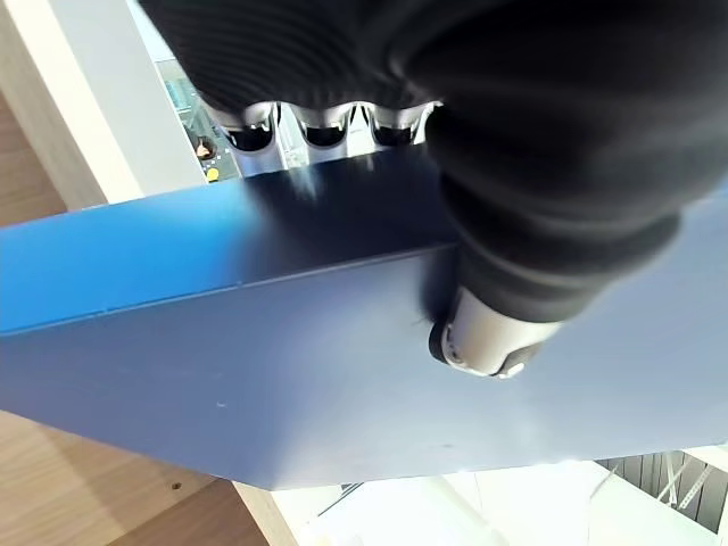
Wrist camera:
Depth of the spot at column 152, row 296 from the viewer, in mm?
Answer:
84 mm
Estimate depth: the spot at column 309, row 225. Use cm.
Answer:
8.8 cm
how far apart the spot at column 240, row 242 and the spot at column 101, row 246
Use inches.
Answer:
1.8 in
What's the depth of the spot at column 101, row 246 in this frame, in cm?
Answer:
10.0 cm
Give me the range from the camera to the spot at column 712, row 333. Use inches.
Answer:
4.6 in
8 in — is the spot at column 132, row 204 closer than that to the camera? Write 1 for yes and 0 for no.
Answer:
1
